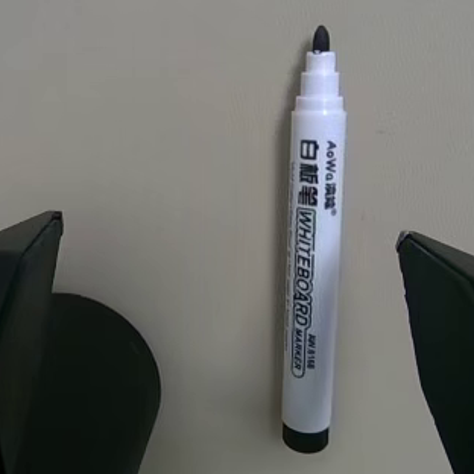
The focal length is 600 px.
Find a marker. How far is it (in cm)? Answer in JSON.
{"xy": [318, 152], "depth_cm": 15.6}
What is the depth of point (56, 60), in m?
0.178
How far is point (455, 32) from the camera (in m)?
0.150
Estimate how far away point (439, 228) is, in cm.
16.5
